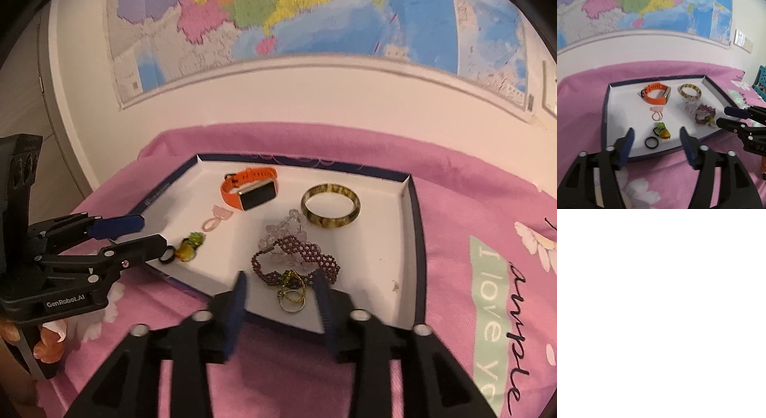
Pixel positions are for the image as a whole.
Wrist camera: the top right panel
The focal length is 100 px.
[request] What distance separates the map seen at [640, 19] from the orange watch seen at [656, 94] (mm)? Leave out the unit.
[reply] 237
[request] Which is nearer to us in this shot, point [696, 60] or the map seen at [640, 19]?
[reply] map seen at [640, 19]
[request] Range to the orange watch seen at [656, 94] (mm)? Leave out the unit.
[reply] 244
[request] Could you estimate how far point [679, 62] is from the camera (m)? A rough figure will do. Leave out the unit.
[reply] 0.34
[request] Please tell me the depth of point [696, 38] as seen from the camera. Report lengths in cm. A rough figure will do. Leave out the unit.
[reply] 29
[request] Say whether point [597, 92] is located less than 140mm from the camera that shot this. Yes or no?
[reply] no
